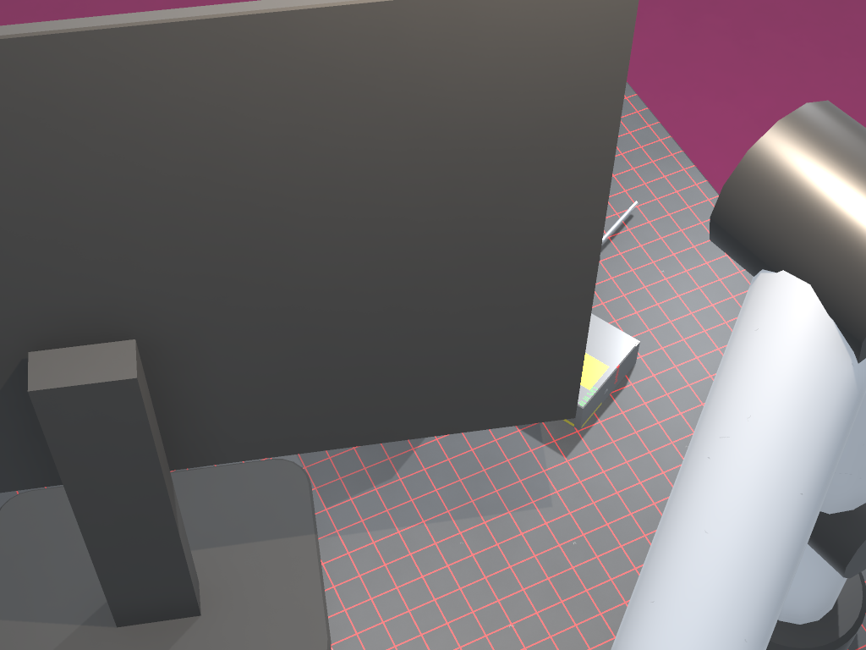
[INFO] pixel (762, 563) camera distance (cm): 56.3
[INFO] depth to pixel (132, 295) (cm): 72.5
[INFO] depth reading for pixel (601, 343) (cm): 106.4
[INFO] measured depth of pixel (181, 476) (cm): 101.5
